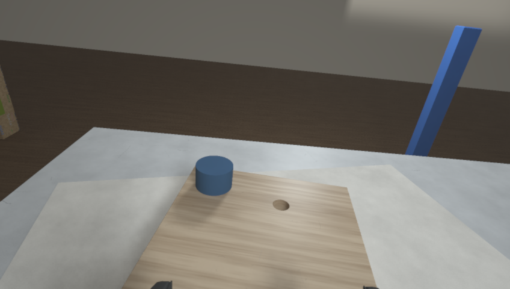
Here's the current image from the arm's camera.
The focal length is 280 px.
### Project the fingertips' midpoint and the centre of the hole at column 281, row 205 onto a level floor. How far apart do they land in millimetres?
123 millimetres

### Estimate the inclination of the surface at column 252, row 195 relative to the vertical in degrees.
90 deg

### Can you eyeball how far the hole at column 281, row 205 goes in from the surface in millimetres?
6 millimetres

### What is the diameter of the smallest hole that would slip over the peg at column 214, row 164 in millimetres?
34 millimetres

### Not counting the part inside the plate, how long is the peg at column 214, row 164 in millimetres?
22 millimetres

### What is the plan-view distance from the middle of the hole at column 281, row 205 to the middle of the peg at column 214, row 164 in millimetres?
67 millimetres

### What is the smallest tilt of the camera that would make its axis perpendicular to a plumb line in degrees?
27 deg

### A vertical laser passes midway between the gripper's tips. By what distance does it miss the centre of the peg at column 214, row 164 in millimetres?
148 millimetres

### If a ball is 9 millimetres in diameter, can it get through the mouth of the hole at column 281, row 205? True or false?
True

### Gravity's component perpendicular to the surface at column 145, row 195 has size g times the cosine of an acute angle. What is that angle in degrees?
0 deg

